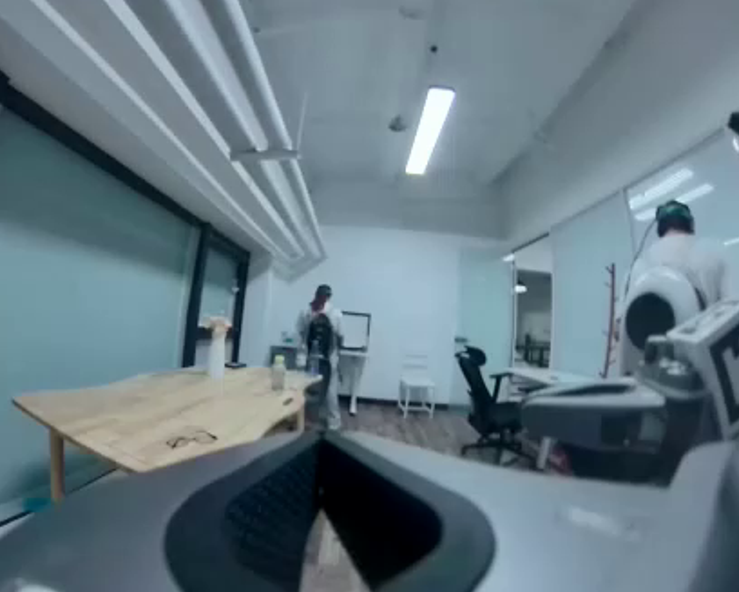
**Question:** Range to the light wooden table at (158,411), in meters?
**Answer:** Approx. 0.661 meters.

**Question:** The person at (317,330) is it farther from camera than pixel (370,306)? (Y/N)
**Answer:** N.

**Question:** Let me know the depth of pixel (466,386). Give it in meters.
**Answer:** Approx. 3.895 meters.

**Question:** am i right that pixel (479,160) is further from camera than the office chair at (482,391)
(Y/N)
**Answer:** Y.

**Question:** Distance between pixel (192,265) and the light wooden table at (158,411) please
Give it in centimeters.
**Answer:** Approx. 150.6 centimeters.

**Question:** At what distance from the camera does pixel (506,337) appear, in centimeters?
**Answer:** Approx. 402.6 centimeters.

